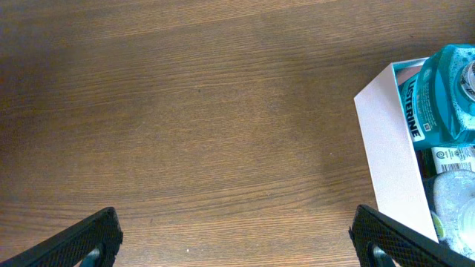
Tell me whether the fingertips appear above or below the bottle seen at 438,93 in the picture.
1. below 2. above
1. below

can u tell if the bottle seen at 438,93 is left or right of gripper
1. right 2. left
1. right

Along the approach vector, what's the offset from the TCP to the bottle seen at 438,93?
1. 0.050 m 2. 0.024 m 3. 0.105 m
3. 0.105 m

